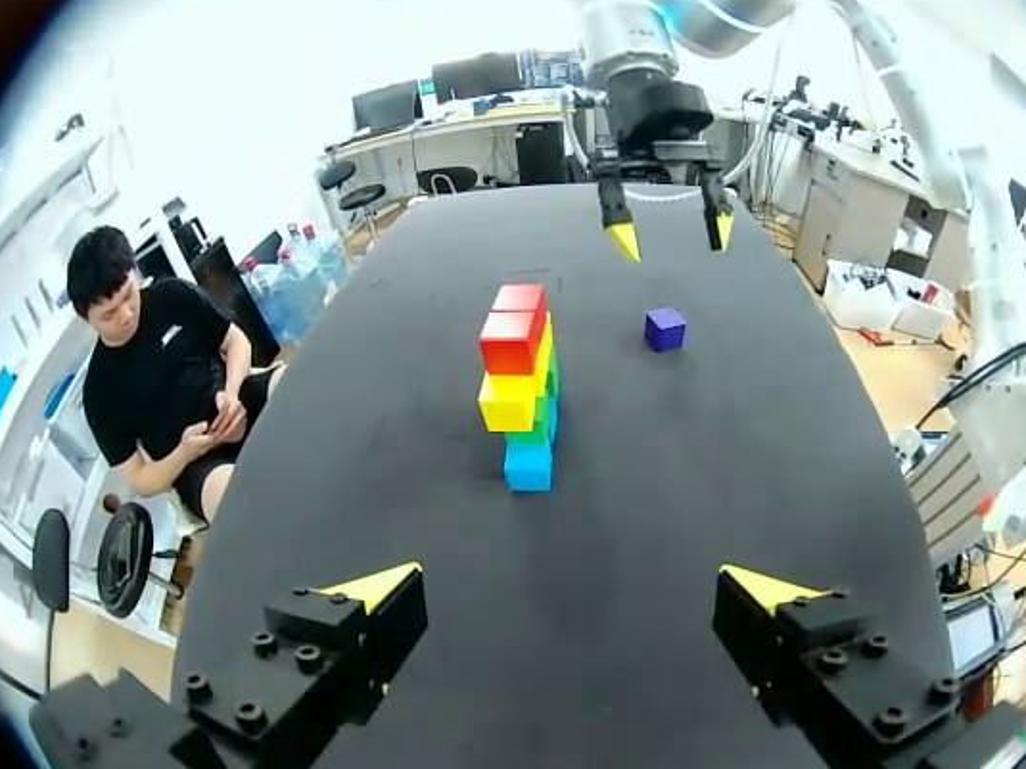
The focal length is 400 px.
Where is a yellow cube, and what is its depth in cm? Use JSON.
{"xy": [505, 407], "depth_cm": 25.0}
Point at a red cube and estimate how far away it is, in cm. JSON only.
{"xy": [509, 338], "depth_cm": 23.7}
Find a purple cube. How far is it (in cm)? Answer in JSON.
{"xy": [662, 325], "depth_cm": 37.5}
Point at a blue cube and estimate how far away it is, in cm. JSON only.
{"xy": [526, 463], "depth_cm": 28.5}
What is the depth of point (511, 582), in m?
0.262
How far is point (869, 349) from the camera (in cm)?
151.7
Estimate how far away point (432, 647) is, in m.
0.232
